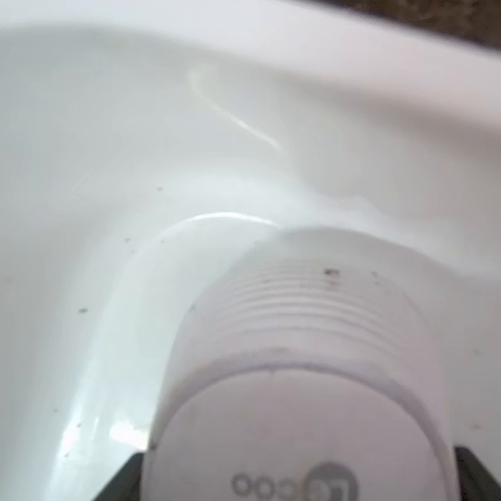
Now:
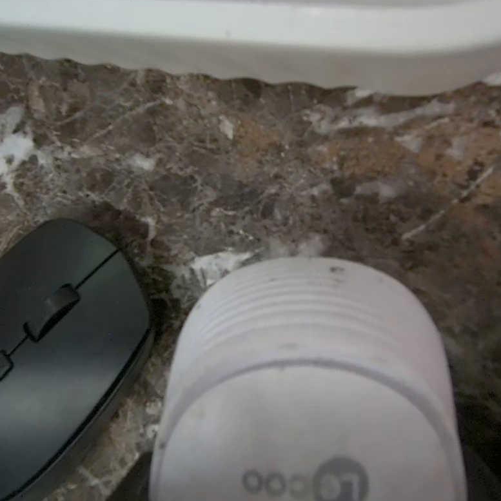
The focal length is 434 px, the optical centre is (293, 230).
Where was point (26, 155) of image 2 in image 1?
out of view
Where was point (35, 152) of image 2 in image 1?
out of view
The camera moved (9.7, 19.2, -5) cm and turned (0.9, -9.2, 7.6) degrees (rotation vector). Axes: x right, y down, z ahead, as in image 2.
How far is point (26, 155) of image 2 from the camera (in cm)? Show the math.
Match in image 1: out of view, so can't triangulate
Estimated depth ≈ 15.9 cm
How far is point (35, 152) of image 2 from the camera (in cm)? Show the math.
Match in image 1: out of view, so can't triangulate
Estimated depth ≈ 15.8 cm
